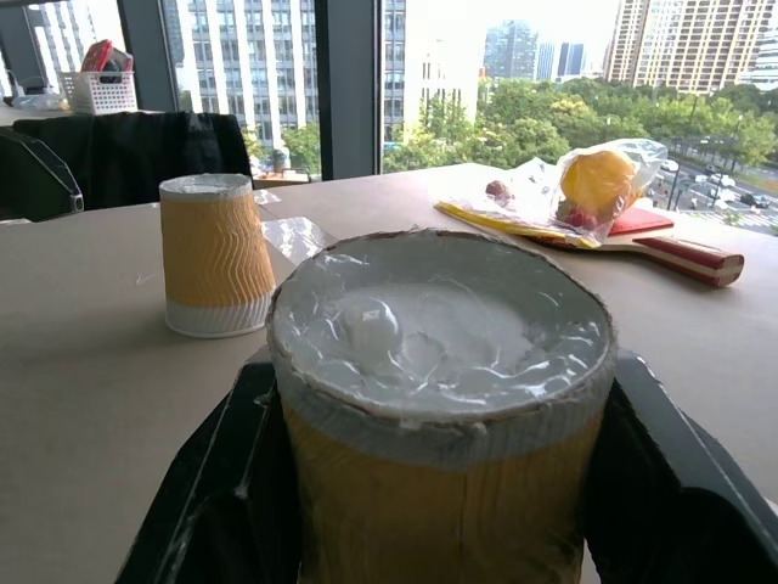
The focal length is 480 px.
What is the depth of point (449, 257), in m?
0.084
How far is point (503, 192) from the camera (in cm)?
53.0
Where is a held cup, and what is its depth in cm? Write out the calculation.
Position in the image: (438, 366)
Opposite edges: (282, 406), (604, 406)
Apparent size = 604 - 282 = 322 px
Physical size ≈ 4.3 cm
Distance = focal length × physical size / apparent size = 480 × 4.3 / 322 = 6.4 cm
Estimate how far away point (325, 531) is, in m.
0.066
